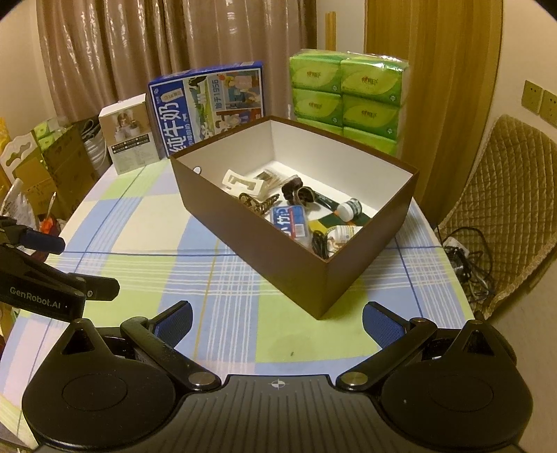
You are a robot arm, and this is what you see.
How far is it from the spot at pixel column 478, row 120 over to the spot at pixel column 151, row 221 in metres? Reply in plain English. Approximately 1.053 meters.
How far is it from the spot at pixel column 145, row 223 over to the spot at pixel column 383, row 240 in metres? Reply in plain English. Approximately 0.439 meters.
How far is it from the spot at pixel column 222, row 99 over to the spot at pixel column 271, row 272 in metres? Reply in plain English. Approximately 0.446 meters.
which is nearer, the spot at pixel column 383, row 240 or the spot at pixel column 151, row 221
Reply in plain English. The spot at pixel column 383, row 240 sits closer.
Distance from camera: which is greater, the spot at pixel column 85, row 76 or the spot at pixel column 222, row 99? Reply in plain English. It's the spot at pixel column 85, row 76.
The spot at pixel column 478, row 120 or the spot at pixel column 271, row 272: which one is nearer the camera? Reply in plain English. The spot at pixel column 271, row 272 sits closer.
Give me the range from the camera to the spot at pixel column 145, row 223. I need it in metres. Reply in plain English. I'd say 0.476 meters.
